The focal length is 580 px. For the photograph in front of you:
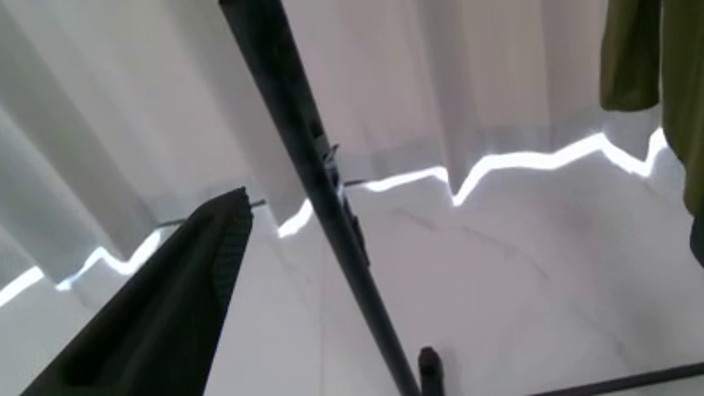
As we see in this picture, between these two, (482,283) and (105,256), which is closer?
(482,283)

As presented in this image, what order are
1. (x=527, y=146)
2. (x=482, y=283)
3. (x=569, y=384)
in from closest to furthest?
(x=569, y=384) → (x=482, y=283) → (x=527, y=146)

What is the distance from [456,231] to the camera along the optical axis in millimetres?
1217

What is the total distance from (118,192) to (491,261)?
2.781ft

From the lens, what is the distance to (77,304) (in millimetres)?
1345

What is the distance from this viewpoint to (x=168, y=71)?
3.890ft

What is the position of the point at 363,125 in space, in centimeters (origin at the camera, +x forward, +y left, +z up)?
(127.5, -2.7, 15.5)

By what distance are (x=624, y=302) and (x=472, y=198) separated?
0.410 metres

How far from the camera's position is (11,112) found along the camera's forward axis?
1.186 metres

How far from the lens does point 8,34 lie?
1.159m

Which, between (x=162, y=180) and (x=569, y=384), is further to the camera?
(x=162, y=180)

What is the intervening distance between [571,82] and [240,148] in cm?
72.7

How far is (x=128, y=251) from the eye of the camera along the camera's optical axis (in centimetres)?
141.4

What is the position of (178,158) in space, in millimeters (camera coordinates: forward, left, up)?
(1336, 376, 83)

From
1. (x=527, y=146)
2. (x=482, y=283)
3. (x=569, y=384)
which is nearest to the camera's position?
(x=569, y=384)

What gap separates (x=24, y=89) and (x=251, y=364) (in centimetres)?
69.4

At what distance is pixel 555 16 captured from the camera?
1130mm

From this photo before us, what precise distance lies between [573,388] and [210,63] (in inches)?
34.37

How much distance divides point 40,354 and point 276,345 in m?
0.525

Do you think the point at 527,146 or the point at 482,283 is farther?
the point at 527,146

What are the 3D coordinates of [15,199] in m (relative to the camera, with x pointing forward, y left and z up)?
(1.349, 0.721, -0.007)

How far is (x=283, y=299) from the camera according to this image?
1187 mm

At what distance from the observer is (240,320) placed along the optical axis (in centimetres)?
117.5
